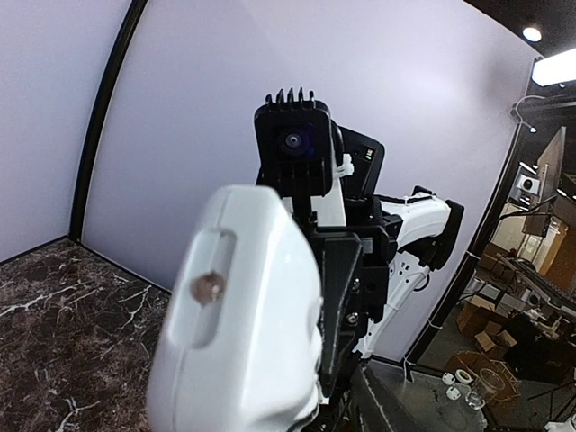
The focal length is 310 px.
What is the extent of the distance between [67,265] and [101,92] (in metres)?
0.455

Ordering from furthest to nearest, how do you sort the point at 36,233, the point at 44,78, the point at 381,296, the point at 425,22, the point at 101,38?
the point at 36,233
the point at 101,38
the point at 425,22
the point at 44,78
the point at 381,296

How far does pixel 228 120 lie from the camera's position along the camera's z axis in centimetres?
67.7

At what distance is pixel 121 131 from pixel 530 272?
3.748ft

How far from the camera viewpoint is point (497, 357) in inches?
99.31

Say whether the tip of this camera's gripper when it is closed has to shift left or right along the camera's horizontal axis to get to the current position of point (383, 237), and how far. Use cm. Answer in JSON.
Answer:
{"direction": "right", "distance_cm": 6.1}

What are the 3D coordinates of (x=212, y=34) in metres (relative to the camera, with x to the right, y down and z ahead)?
(-0.161, -0.435, 0.637)

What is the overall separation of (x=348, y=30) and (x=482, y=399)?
1.004 meters

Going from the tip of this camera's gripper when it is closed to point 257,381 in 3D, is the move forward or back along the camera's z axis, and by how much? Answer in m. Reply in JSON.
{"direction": "back", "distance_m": 0.056}

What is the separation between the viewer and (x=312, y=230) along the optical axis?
0.183 m

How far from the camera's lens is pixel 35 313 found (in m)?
0.438

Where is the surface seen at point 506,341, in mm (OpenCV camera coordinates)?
(2538, 1396, 2631)

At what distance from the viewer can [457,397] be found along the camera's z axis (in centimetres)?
63.5

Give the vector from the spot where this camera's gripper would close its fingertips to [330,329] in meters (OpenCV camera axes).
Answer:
(0.018, -0.009, 0.024)

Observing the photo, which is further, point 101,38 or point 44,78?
point 101,38

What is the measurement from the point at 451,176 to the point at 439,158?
0.051 m

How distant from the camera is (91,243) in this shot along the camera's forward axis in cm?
80.6

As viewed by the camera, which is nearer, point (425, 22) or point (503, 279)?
point (425, 22)

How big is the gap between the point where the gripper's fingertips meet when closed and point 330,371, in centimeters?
2.1

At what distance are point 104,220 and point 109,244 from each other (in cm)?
7.1

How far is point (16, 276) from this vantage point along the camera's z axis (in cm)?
48.9

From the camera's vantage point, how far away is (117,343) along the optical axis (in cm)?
48.5

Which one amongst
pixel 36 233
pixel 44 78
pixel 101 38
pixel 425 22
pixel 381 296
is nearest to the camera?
pixel 381 296

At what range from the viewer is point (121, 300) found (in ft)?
1.979

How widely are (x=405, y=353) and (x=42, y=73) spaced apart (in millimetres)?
1119

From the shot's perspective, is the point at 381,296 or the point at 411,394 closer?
the point at 381,296

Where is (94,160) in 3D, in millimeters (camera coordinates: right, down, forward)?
(-525, -160, 757)
